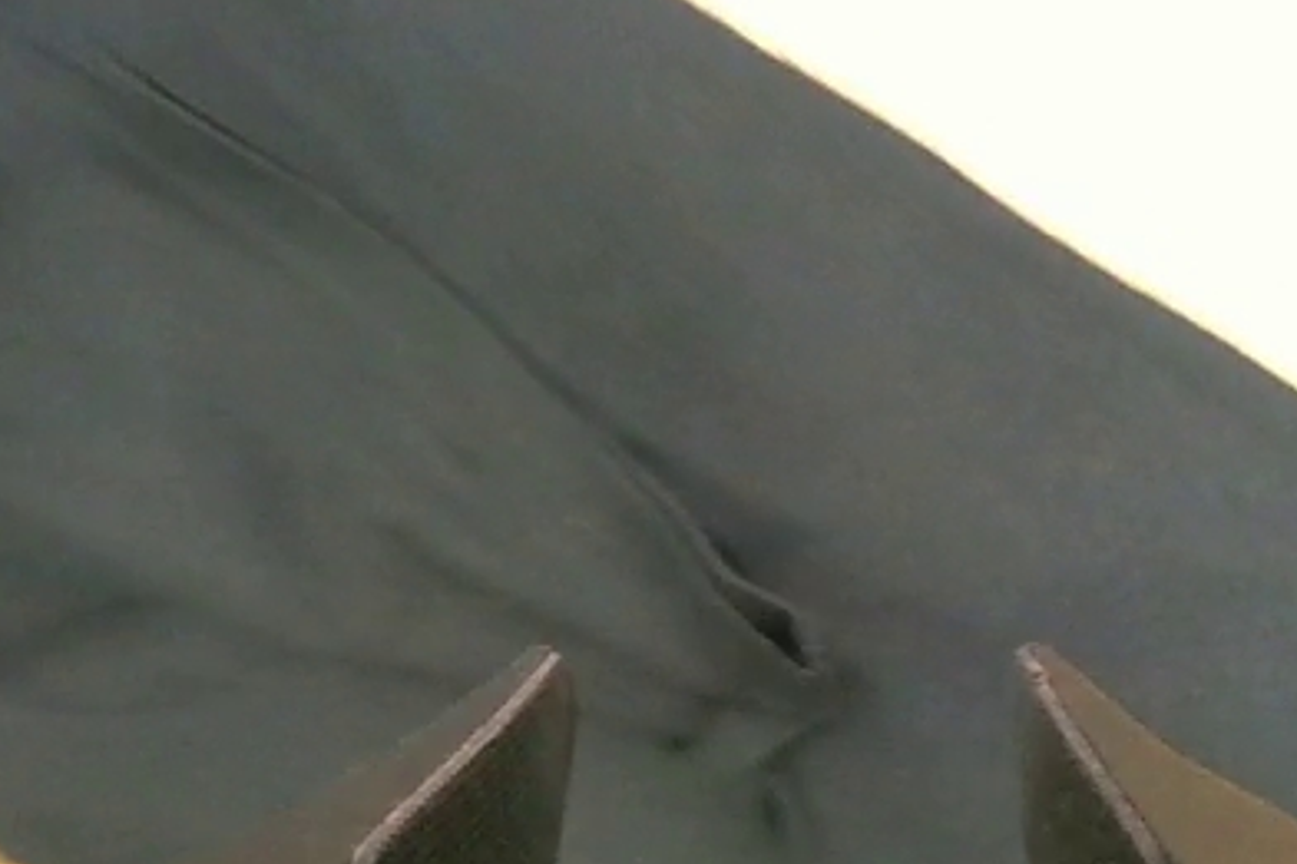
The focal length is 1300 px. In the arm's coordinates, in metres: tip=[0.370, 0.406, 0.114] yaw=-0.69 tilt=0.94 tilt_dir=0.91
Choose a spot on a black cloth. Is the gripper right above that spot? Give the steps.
Black cloth: at (345, 302)
Spot straight below the gripper: (825, 642)
Offset right in the image ≈ -0.096 m
Offset up in the image ≈ 0.068 m
Image right, in the arm's axes = (cos(yaw), sin(yaw)) = (cos(-0.69), sin(-0.69)) = (0.771, -0.637)
Image up, in the arm's axes = (-sin(yaw), cos(yaw)) = (0.637, 0.771)
Move = offset right × image right + offset up × image up = -0.096 × (0.771, -0.637) + 0.068 × (0.637, 0.771) = (-0.031, 0.114) m
Target = tip + move = (0.370, 0.406) + (-0.031, 0.114) = (0.339, 0.520) m
Length of the move = √((-0.031)² + 0.114²) = 0.118 m
Lined up (within 0.02 m)? 0.118 ≥ 0.02, so no
